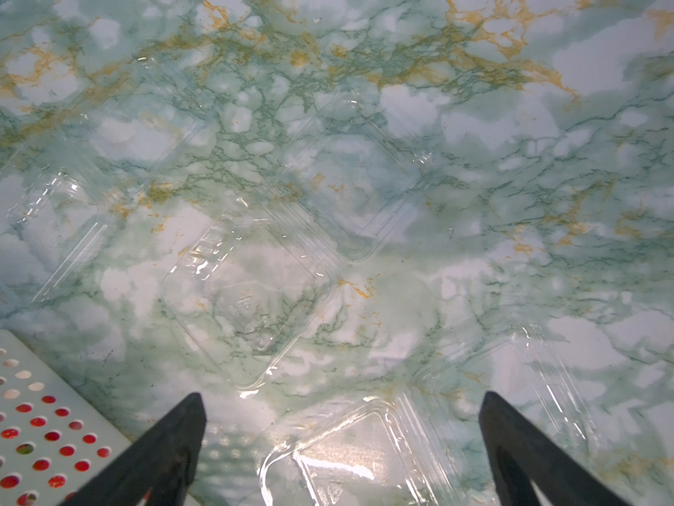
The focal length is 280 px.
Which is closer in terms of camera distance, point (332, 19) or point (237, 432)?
point (237, 432)

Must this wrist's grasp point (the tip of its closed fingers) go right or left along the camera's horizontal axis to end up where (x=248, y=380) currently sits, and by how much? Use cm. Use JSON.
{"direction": "left", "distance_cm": 6.7}

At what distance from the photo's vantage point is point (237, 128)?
0.24 m

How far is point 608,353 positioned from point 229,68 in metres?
0.36

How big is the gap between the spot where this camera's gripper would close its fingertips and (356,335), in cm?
12.0

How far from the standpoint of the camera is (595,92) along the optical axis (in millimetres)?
217

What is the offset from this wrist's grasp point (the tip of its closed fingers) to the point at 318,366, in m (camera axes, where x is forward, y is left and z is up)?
(0.119, 0.013, -0.030)

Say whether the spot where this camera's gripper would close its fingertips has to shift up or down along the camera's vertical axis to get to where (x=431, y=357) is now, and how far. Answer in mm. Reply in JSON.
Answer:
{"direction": "down", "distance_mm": 22}

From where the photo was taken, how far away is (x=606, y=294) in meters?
0.20

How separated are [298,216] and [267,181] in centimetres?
3.8

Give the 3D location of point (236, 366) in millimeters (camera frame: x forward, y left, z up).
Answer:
(219, 79, -82)

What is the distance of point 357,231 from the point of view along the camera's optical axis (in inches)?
8.71

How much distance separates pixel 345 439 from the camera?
20.9cm

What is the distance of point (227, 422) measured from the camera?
0.708 ft

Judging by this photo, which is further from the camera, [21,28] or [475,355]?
[21,28]

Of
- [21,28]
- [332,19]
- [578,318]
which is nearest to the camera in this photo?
[578,318]

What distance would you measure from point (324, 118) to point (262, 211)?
87 millimetres

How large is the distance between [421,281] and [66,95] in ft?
1.15

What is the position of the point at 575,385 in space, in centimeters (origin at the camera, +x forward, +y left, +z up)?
(20.1, -16.5, -8.6)

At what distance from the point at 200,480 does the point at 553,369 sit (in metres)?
0.27

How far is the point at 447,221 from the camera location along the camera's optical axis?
0.711ft

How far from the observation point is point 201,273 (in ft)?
0.75

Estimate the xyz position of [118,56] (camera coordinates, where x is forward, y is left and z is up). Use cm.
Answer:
(25.1, 20.1, 16.7)

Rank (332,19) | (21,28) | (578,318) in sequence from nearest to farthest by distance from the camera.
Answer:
(578,318), (332,19), (21,28)

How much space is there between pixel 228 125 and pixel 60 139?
0.16 metres

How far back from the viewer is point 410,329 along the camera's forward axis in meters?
0.21

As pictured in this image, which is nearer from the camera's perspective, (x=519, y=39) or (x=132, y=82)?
(x=519, y=39)
